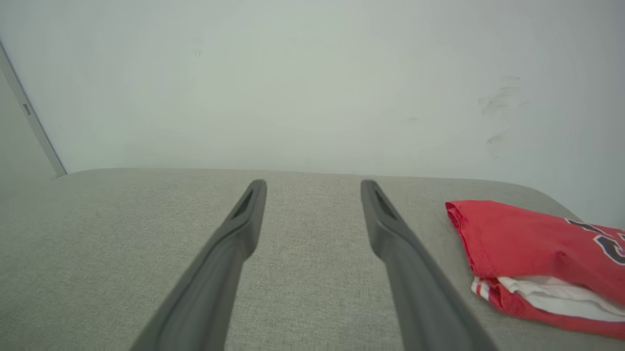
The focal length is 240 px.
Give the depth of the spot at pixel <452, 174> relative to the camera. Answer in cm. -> 62.9
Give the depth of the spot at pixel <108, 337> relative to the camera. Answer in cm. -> 20.9
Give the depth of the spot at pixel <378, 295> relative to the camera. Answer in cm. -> 23.2
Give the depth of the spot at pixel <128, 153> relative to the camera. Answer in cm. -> 80.8
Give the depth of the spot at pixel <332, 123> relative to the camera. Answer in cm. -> 63.8
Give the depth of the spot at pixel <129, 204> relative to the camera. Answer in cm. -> 41.2
